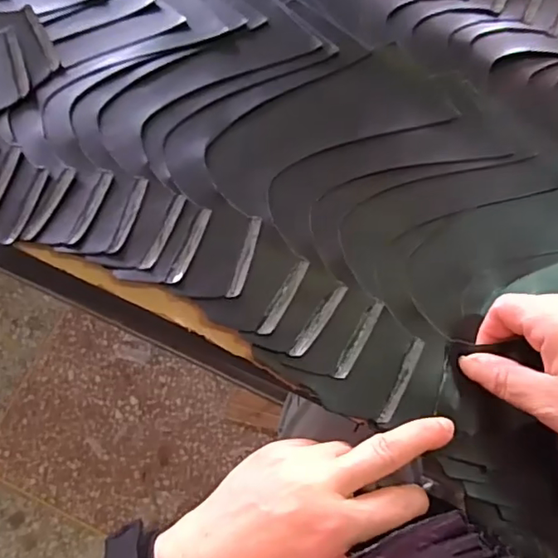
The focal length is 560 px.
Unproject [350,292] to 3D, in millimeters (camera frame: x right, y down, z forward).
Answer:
(38, 8, 298)

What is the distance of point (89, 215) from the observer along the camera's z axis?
312 mm

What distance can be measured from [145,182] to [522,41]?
24.3 cm

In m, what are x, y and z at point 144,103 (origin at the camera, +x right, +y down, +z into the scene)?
(-0.079, -0.102, 0.338)

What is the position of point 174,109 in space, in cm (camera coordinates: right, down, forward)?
(-6.1, -9.8, 33.5)

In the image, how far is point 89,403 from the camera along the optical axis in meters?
1.01

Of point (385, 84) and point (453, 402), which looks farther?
point (385, 84)

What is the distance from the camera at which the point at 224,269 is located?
0.990ft

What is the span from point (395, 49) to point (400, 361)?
18.5 cm

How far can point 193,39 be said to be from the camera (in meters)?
0.35

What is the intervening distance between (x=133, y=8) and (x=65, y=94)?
71 mm

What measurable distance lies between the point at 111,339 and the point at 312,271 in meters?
0.82

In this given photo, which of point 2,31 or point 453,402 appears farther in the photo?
point 2,31

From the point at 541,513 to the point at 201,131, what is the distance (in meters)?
0.27

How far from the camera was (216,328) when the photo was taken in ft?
0.96

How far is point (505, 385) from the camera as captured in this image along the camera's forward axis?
25.8cm

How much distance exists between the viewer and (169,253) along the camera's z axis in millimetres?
304

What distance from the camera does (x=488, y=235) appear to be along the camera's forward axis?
310mm

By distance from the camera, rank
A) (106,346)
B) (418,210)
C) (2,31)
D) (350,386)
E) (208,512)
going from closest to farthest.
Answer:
(208,512) < (350,386) < (418,210) < (2,31) < (106,346)

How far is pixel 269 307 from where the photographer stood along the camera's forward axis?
0.967 feet

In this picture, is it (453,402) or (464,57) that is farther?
(464,57)

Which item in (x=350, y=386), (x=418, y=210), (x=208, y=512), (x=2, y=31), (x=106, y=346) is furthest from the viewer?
(x=106, y=346)

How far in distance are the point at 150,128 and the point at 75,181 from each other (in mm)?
53
